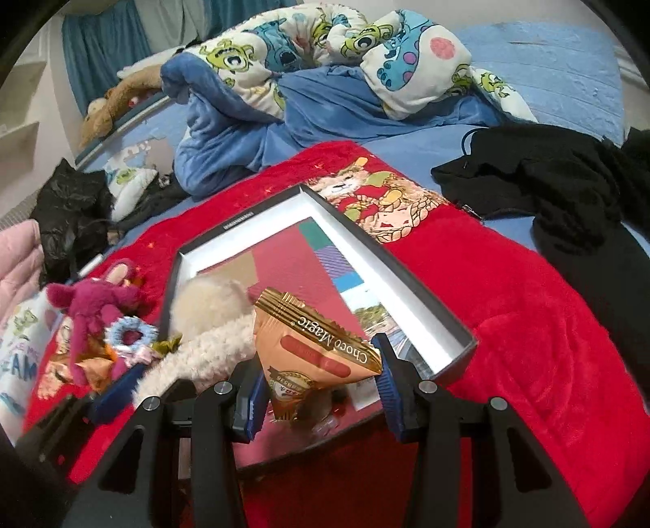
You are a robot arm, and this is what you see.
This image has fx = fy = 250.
please estimate depth for the spot at (137, 391)
In centimeters, please. -> That's 11.2 cm.
The orange Choco Magic snack packet at (313, 345) — depth, in centimeters? -> About 8.8 cm.
Which sits in front relative to the camera, the red blanket at (528, 325) or the spot at (442, 256)? -> The closer one is the red blanket at (528, 325).
Work out how far the white plush at (202, 353) is from the camera's viewpoint. In centimeters, please. -> I'd say 13.0 cm.
